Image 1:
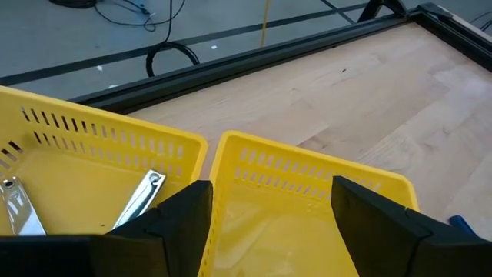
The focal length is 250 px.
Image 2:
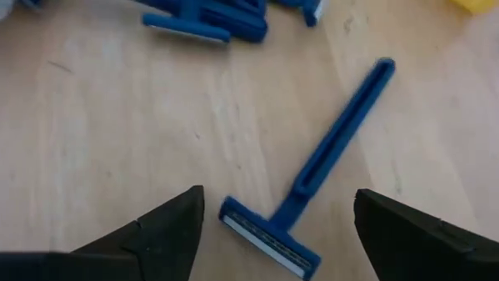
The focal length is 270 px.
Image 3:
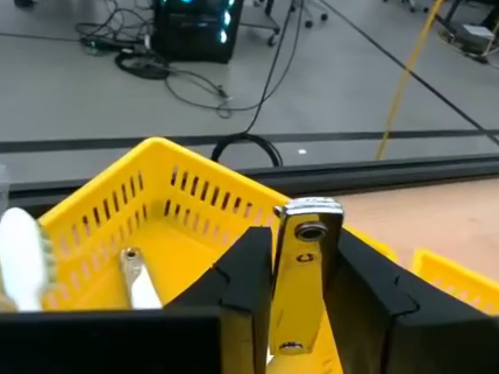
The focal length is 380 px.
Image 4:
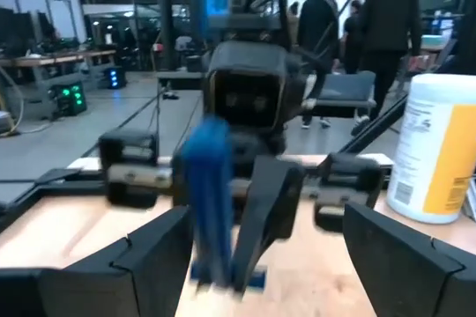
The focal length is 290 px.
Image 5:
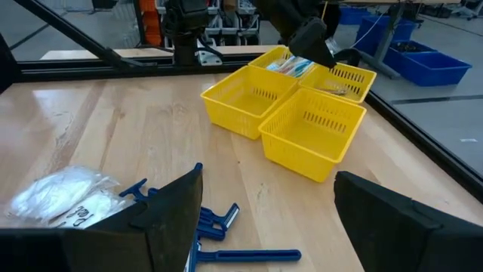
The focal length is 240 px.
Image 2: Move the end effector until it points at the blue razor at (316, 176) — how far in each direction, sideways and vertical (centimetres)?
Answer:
Right: 1.7 centimeters; up: 0.5 centimeters
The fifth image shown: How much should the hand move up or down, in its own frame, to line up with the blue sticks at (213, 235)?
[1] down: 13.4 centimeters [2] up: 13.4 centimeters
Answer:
1
